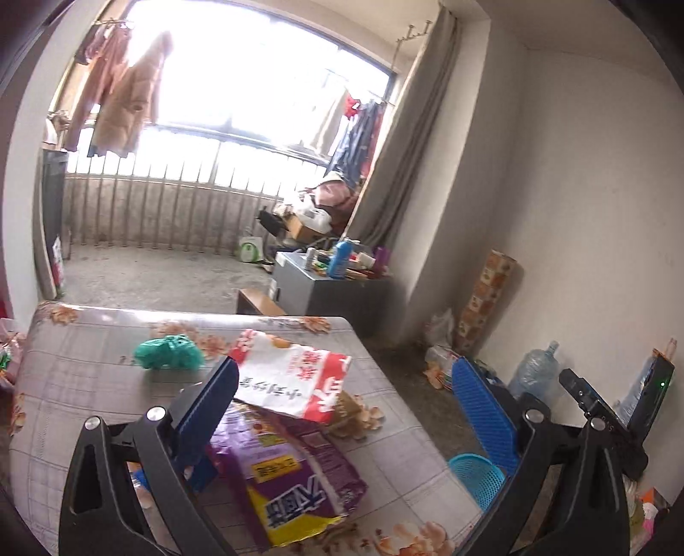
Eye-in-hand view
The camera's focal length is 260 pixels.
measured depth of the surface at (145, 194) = 1.63 meters.
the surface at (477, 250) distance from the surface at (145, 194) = 2.66 meters.
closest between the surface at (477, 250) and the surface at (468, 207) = The surface at (468, 207).
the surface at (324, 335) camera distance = 0.60 meters.
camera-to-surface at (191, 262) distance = 1.85 meters.
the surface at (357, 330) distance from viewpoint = 1.54 meters.
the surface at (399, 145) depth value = 1.41 meters.
